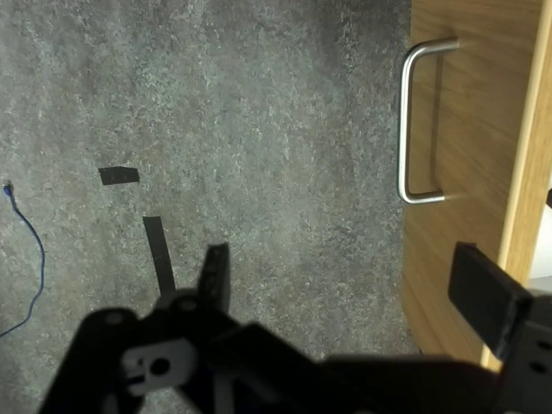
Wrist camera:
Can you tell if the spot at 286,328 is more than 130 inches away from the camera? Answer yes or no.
No
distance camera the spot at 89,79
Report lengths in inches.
38.3
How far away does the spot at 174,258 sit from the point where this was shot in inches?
49.0
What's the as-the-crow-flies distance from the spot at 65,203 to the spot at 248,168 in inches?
20.2
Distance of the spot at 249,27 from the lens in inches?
37.2
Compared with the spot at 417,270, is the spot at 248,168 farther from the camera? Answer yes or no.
Yes
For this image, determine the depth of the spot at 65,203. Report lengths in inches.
44.5
